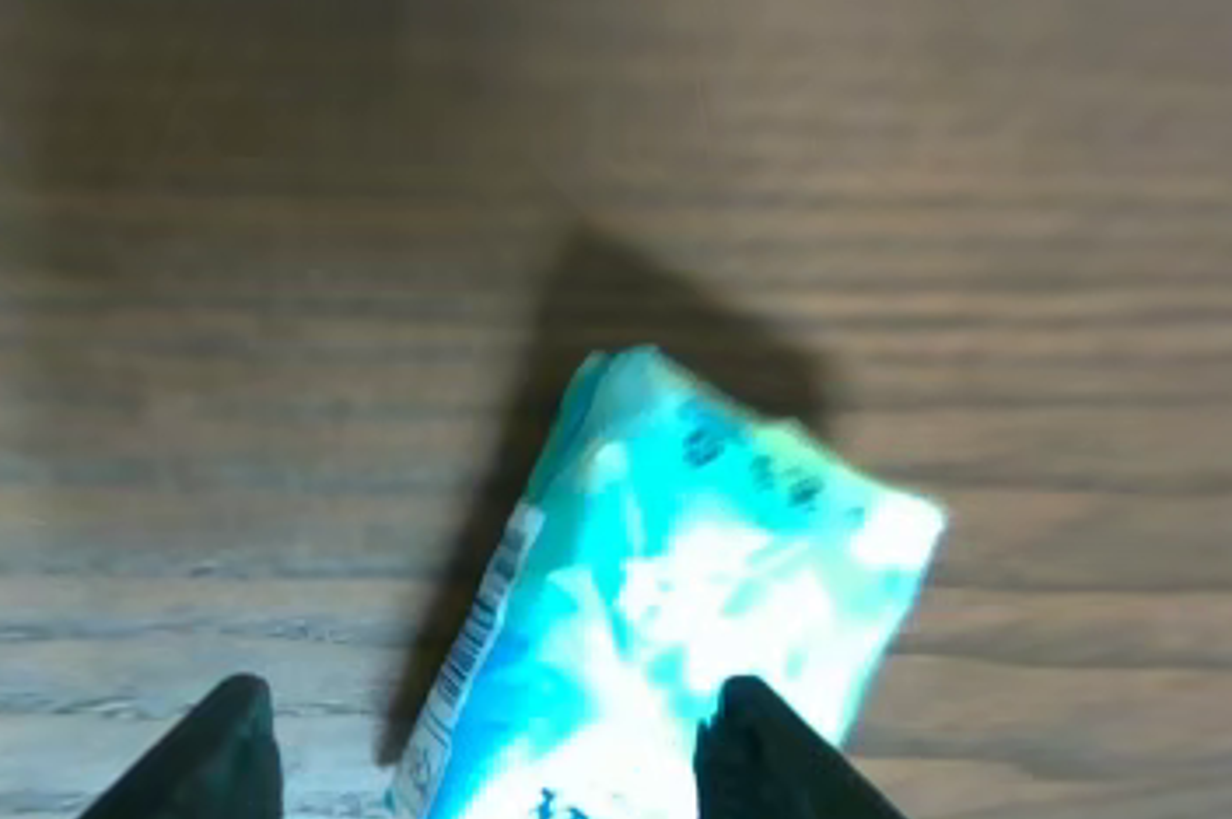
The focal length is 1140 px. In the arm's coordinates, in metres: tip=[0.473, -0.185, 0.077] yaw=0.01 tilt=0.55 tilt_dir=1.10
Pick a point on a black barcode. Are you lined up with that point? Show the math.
Black barcode: pixel (467, 652)
Going straight down, the gripper lands at: (332, 581)
Offset right in the picture ~ 0.016 m
Offset up in the picture ~ -0.007 m
Picture right, in the arm's axes = (cos(yaw), sin(yaw)) = (cos(0.01), sin(0.01)) = (1.000, 0.010)
Picture up, in the arm's axes = (-sin(yaw), cos(yaw)) = (-0.010, 1.000)
Move = offset right * picture right + offset up * picture up = 0.016 * (1.000, 0.010) + (-0.007) * (-0.010, 1.000) = (0.016, -0.007) m
Goal = tip + move = (0.473, -0.185) + (0.016, -0.007) = (0.489, -0.192) m
Length of the move = sqrt(0.016**2 + (-0.007)**2) = 0.017 m
Lined up (within 0.02 m)? 0.017 < 0.02, so yes
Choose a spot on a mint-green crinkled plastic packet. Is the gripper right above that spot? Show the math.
Mint-green crinkled plastic packet: pixel (708, 554)
Going straight down, the gripper lands at: (332, 581)
Offset right in the picture ~ 0.045 m
Offset up in the picture ~ 0.008 m
Picture right, in the arm's axes = (cos(yaw), sin(yaw)) = (cos(0.01), sin(0.01)) = (1.000, 0.010)
Picture up, in the arm's axes = (-sin(yaw), cos(yaw)) = (-0.010, 1.000)
Move = offset right * picture right + offset up * picture up = 0.045 * (1.000, 0.010) + 0.008 * (-0.010, 1.000) = (0.045, 0.008) m
Goal = tip + move = (0.473, -0.185) + (0.045, 0.008) = (0.518, -0.177) m
Length of the move = sqrt(0.045**2 + 0.008**2) = 0.046 m
Lined up (within 0.02 m)? 0.046 >= 0.02, so no
